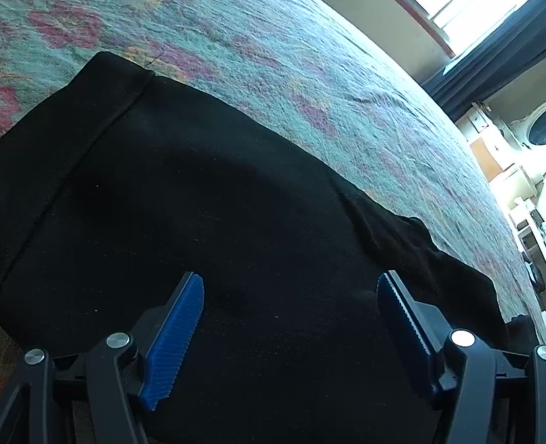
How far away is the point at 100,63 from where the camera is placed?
16.0 centimetres

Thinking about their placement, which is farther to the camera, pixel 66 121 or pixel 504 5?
pixel 504 5

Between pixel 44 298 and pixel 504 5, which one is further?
pixel 504 5

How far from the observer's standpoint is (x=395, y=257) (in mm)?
242

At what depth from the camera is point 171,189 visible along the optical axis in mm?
153

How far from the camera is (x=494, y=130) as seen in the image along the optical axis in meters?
2.32

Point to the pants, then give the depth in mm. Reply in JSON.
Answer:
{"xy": [195, 210], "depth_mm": 156}

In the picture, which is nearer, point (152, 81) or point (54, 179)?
point (54, 179)

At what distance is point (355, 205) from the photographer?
236mm

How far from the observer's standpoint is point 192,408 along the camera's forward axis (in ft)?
0.37

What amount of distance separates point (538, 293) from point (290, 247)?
2.29 m

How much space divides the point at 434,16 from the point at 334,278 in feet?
11.64

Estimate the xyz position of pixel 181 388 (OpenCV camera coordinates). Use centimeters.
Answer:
(-3.9, 7.0, 11.4)

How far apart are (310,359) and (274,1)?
0.74m

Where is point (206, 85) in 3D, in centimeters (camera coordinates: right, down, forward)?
(-6.2, -12.2, 26.1)

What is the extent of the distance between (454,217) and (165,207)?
1.775ft

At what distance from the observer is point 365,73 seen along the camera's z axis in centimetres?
68.3

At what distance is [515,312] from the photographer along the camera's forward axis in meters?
0.51
